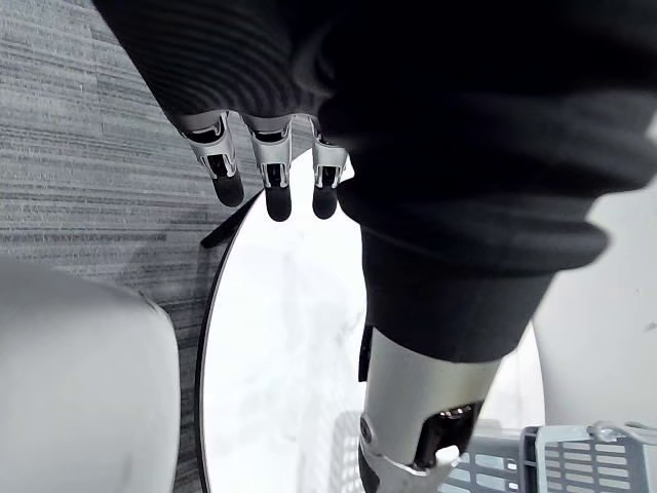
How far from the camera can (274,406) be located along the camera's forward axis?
0.28 meters

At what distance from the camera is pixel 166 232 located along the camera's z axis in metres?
0.66

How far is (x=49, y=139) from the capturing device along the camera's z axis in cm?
57.1

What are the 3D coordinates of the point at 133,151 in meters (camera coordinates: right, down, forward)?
(-0.426, -0.220, 0.654)

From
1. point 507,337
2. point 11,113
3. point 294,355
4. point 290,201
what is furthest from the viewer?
point 11,113

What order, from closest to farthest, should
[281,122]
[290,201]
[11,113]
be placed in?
[281,122]
[290,201]
[11,113]

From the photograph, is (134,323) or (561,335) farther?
(561,335)

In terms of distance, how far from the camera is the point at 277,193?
186mm

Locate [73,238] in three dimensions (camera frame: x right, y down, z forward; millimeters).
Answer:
(-480, -32, 566)

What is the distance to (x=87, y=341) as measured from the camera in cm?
17.2

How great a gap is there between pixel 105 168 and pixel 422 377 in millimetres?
752

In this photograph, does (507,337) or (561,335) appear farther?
(561,335)

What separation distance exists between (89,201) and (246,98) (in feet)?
2.23

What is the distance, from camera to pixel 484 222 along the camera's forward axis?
0.184 ft

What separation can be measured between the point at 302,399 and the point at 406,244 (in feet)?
0.93

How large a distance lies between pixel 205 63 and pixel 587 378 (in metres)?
0.91

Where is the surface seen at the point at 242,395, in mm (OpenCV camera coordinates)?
(-81, 120, 268)

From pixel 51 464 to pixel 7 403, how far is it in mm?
34

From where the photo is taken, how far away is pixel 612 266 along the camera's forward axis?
64.5cm

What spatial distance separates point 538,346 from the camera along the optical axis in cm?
76.1

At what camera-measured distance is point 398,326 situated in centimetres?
7.2

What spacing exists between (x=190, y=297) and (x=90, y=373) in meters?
0.53
